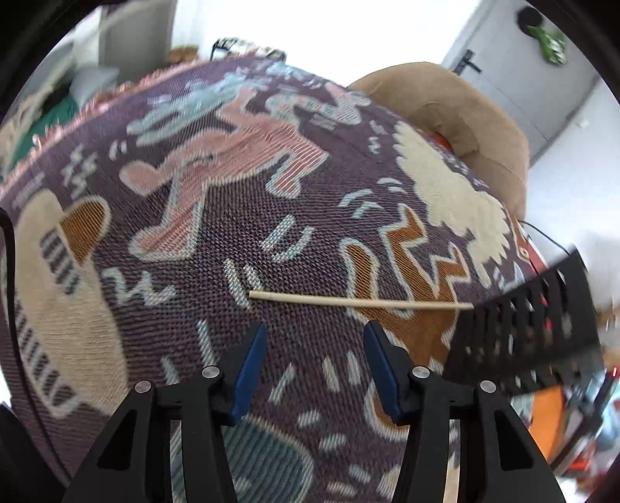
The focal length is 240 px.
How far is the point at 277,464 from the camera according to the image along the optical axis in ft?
0.316

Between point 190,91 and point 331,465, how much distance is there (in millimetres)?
415

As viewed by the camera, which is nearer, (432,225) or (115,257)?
(115,257)

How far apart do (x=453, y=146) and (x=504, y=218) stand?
27.1 centimetres

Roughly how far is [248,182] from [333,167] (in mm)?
88

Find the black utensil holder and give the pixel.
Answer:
[531,329]

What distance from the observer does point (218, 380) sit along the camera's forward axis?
7.2 cm

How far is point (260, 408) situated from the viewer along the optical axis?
0.110m

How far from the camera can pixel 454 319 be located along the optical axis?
7.10 inches

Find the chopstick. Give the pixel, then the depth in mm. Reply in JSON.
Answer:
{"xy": [360, 301], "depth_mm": 159}

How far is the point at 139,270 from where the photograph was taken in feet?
0.393

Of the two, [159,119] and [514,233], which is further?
[514,233]

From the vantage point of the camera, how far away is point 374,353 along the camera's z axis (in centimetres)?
9.9

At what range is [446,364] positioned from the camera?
15.2cm

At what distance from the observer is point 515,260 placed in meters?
0.276

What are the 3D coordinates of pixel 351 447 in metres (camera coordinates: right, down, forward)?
(0.023, 0.109, 0.111)

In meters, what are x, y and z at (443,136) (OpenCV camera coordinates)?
(0.336, -0.338, 0.488)

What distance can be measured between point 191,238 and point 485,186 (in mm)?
498

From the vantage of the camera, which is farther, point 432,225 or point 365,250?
point 432,225
